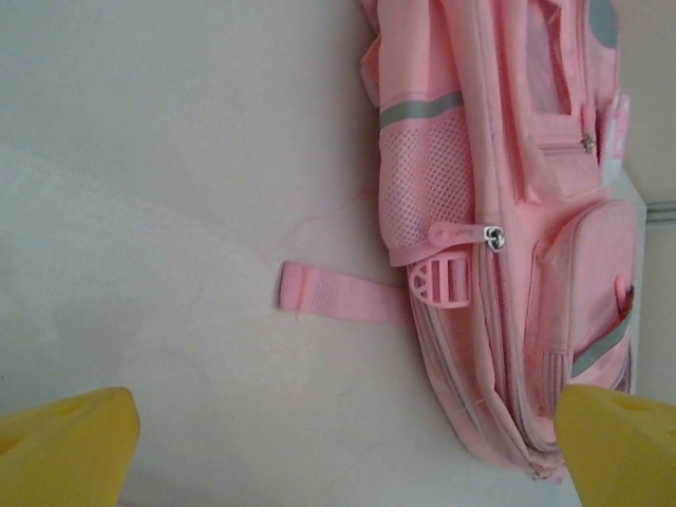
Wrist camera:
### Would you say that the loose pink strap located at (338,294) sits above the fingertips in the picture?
Yes

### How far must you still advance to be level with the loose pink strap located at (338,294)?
About 14.4 cm

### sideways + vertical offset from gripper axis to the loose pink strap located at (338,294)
0.3 cm to the left, then 5.8 cm down

